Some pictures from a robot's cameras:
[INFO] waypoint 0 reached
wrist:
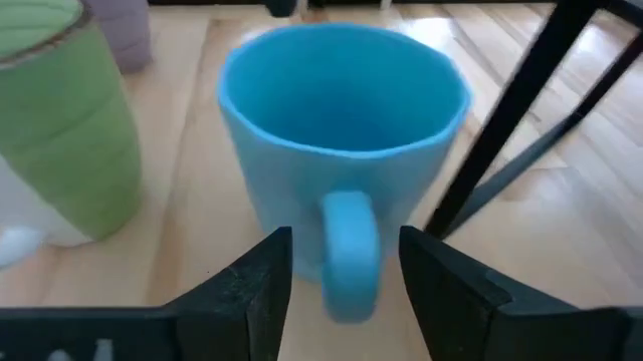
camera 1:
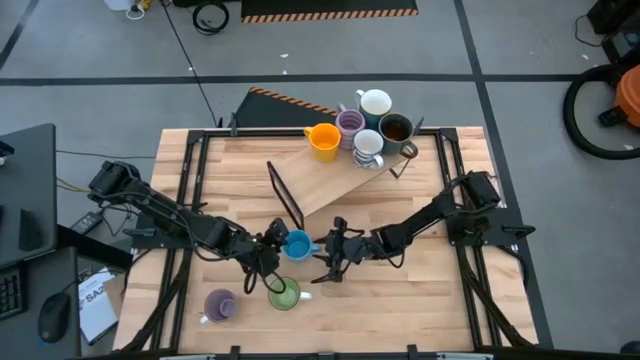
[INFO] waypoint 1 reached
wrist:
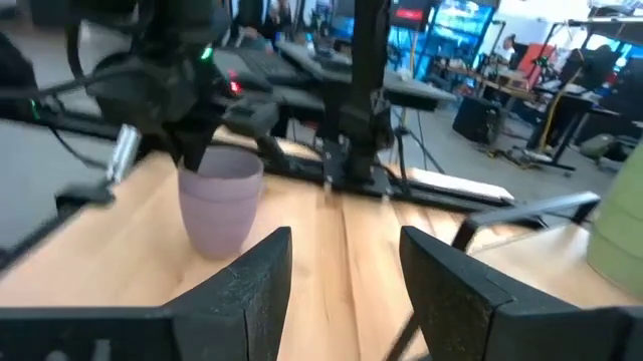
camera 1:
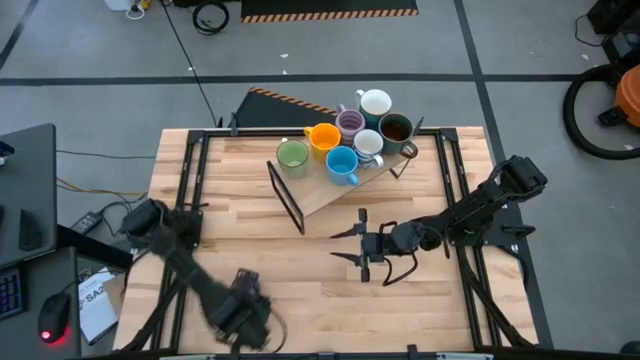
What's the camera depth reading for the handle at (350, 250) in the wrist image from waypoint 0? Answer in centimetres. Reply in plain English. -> The camera is 8.6 cm from the handle at (350, 250) in the wrist image from waypoint 0.
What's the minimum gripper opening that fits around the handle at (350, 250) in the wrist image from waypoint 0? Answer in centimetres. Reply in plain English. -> Just about 1.5 cm.
